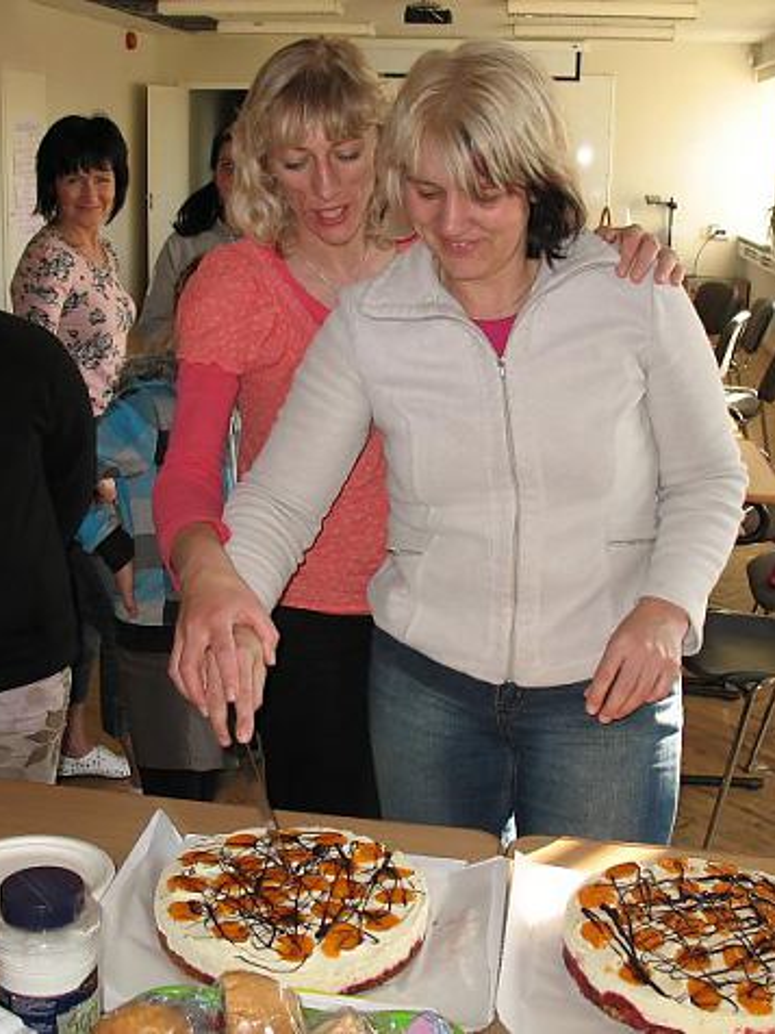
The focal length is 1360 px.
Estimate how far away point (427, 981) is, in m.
1.230
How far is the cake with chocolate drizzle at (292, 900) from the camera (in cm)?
123.3
